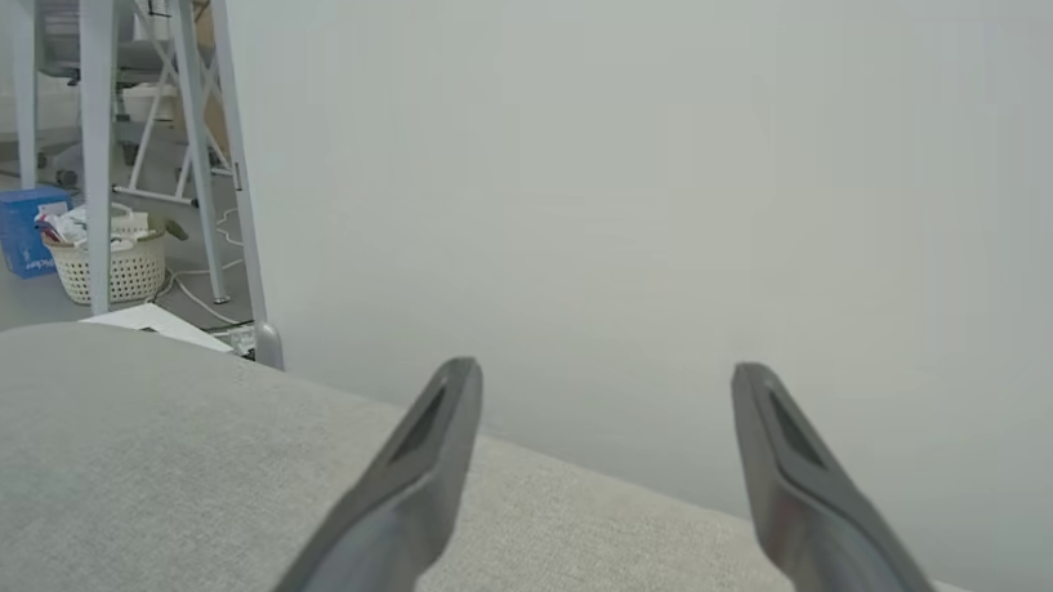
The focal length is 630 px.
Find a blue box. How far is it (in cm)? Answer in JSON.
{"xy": [14, 207], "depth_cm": 150.3}
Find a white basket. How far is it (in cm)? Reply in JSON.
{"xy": [141, 261], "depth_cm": 141.9}
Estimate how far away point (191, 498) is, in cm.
36.2
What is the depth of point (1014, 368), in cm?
47.3
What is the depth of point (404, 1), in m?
0.60
